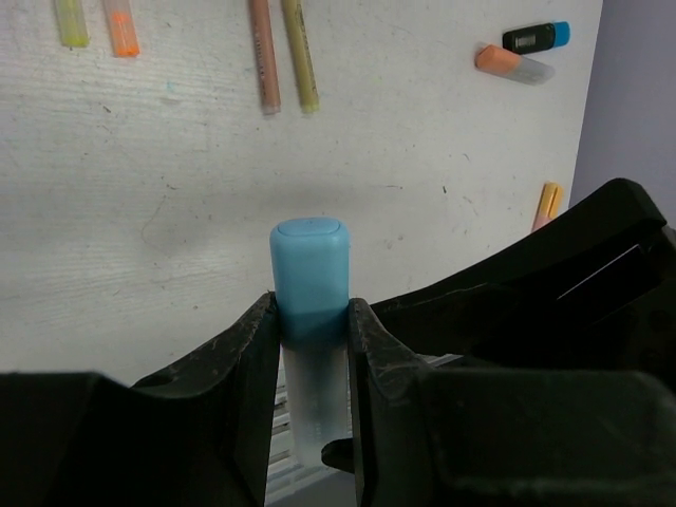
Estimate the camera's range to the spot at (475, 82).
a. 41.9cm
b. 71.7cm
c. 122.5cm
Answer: a.
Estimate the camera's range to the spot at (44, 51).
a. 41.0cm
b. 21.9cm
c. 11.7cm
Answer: b.
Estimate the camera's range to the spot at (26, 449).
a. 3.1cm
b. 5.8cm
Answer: a.
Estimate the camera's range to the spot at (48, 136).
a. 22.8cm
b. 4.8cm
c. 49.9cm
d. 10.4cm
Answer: a.
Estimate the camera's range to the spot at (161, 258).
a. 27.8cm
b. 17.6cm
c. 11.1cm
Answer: a.
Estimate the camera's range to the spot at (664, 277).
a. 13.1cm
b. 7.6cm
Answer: a.
